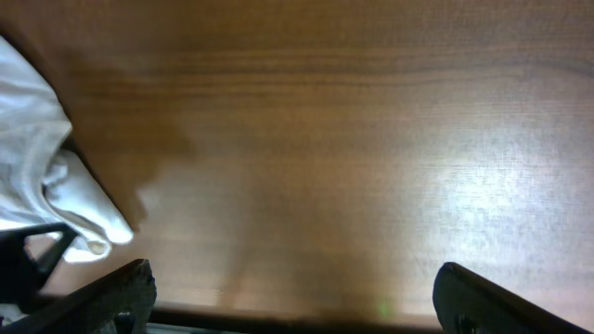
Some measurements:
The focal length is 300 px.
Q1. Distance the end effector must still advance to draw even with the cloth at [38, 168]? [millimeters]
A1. about 192 mm

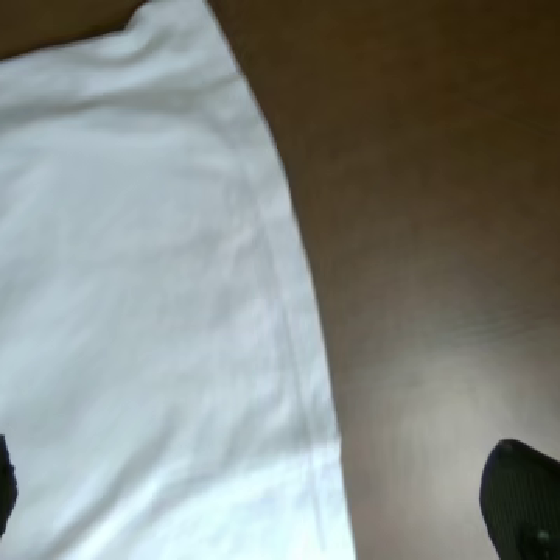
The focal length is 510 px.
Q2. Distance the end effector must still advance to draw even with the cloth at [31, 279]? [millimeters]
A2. about 170 mm

